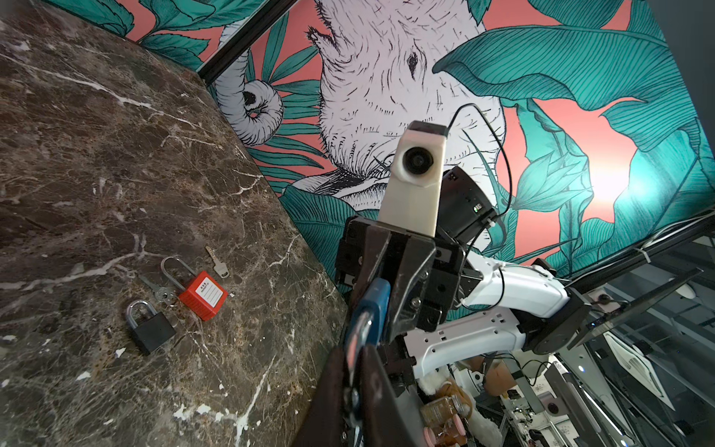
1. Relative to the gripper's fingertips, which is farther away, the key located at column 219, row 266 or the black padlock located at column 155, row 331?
key
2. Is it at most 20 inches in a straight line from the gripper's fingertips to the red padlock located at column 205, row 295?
yep
